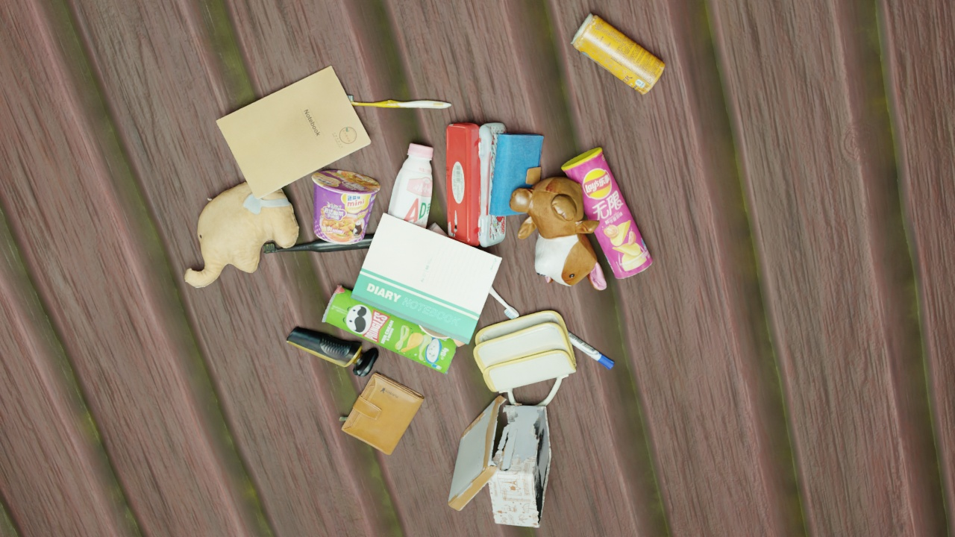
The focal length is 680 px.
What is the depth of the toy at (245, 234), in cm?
116.2
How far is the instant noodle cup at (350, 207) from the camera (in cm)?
113.5
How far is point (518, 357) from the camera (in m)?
1.170
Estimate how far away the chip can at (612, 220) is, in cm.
113.1
